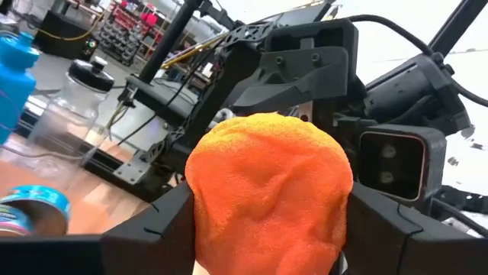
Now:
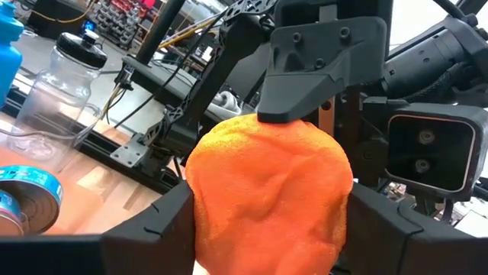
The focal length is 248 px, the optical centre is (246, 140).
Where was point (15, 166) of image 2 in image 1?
[28, 186]
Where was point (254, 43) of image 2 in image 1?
[251, 68]
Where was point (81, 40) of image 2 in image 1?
[91, 66]
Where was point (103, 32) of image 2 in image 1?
[105, 48]
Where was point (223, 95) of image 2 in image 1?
[223, 112]
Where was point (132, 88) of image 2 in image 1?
[134, 106]
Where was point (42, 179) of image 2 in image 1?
[53, 197]
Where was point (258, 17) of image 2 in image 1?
[255, 44]
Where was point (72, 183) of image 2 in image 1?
[78, 200]
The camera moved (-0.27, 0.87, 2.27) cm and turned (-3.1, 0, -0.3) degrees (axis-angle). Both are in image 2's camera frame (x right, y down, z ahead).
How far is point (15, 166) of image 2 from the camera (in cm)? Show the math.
Match in image 1: (28, 186)
Lens distortion: small
Without the rotation = (28, 186) rotated by (3.1, 0, 0.3) degrees = (30, 171)
Parallax in x = 30 - 15 = 15 px
Pixels from centre = 30 - 246 = -216 px
Depth = (focal length * move right - pixels from centre * move ahead) / parallax = (248 * (-0.27) - (-216) * 2.27) / 15 = (-66.96 - (-490.32)) / 15 = 423.36 / 15 = 28.2 cm
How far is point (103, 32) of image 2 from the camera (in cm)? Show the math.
Match in image 1: (105, 48)
Lens distortion: small
Without the rotation = (105, 48) rotated by (3.1, 0, 0.3) degrees = (102, 32)
Parallax in x = 102 - 103 = -1 px, too small to triangulate
Estimated depth ~ 461.9 cm
